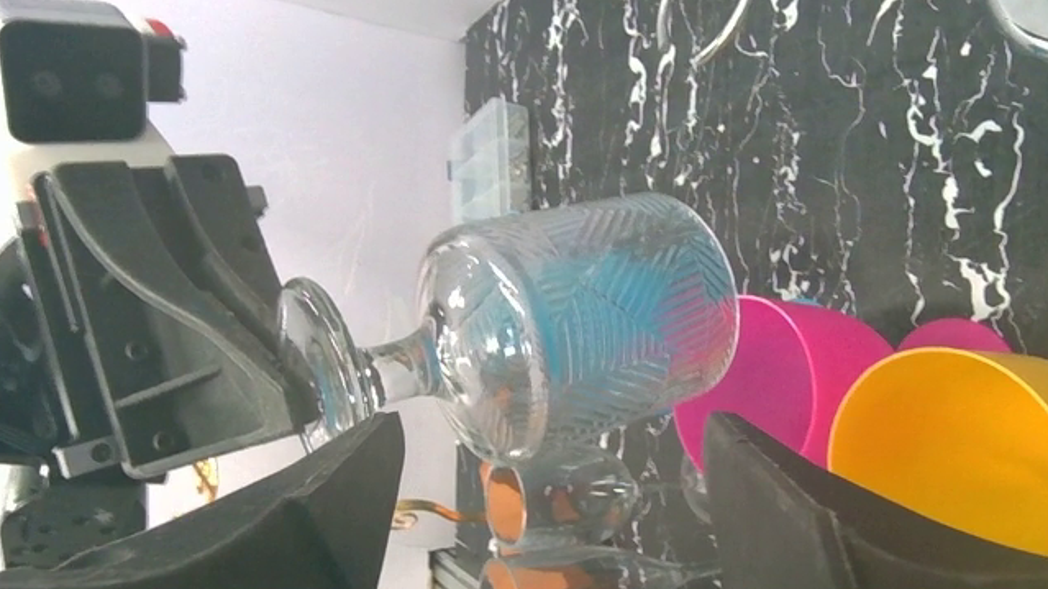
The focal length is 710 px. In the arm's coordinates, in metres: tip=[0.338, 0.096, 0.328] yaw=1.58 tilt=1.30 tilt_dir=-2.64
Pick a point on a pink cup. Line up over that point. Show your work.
Pink cup: at (807, 348)
Going straight down, the gripper lands at: (1043, 418)
Offset right in the picture ≈ -0.051 m
Offset up in the picture ≈ 0.027 m
Picture right, in the arm's axes = (cos(yaw), sin(yaw)) = (cos(1.58), sin(1.58)) = (-0.009, 1.000)
Picture up, in the arm's axes = (-sin(yaw), cos(yaw)) = (-1.000, -0.009)
Move = offset right × picture right + offset up × picture up = -0.051 × (-0.009, 1.000) + 0.027 × (-1.000, -0.009) = (-0.027, -0.051) m
New position = tip + move = (0.338, 0.096) + (-0.027, -0.051) = (0.311, 0.045) m
Length of the move = √((-0.027)² + (-0.051)²) = 0.058 m
Already lined up (within 0.02 m)? 0.058 ≥ 0.02, so no
